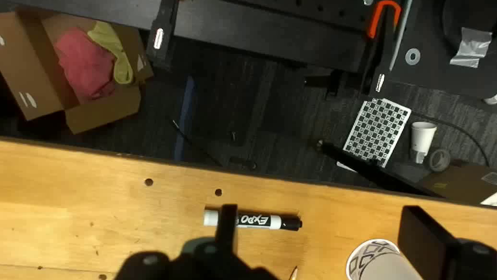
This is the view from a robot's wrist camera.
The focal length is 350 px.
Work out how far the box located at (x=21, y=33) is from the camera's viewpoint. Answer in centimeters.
90.9cm
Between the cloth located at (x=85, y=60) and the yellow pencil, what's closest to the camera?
the yellow pencil
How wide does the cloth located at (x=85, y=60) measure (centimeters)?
14.3cm
